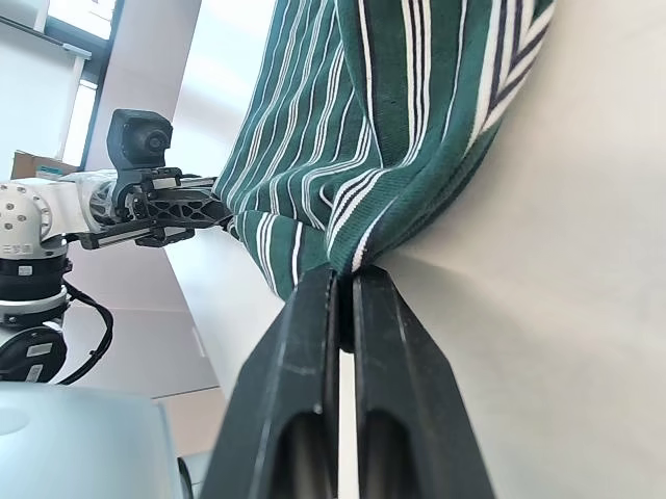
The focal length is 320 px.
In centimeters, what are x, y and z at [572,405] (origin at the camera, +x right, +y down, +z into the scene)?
(6.6, 4.0, 8.7)

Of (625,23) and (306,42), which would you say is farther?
(306,42)

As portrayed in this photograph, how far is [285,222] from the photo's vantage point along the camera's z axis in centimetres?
15.4

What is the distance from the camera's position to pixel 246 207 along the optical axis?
0.216m

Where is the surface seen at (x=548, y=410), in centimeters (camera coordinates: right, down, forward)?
(6.1, 4.3, 9.1)

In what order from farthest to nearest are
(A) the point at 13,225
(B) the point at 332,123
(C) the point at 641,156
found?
(A) the point at 13,225, (B) the point at 332,123, (C) the point at 641,156

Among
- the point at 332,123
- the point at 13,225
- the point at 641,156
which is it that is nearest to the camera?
the point at 641,156

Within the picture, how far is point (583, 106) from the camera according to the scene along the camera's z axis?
0.090 m

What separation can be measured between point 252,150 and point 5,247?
23.9cm

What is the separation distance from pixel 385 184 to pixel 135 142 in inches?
9.63

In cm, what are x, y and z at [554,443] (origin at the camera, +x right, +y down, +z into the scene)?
(6.2, 5.2, 9.0)

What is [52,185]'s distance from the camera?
289 millimetres

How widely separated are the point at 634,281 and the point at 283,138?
0.195 metres

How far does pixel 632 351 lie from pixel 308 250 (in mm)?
108

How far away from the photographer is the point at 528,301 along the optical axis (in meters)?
0.095

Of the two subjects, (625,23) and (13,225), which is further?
(13,225)

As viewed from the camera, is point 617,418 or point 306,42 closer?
point 617,418

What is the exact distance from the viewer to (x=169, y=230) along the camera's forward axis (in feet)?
0.912

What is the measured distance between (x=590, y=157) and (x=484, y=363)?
6.7cm

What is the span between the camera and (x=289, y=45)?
22.6 centimetres

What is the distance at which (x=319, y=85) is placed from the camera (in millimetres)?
184

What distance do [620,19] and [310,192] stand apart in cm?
11.3

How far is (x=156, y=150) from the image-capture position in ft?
0.867
